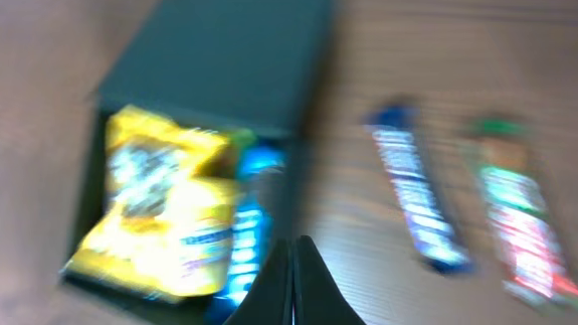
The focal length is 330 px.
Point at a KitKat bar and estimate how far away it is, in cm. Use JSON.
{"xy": [538, 283], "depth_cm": 23.1}
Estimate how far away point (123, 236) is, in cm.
30.4
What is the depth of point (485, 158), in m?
0.267
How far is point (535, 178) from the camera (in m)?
0.255
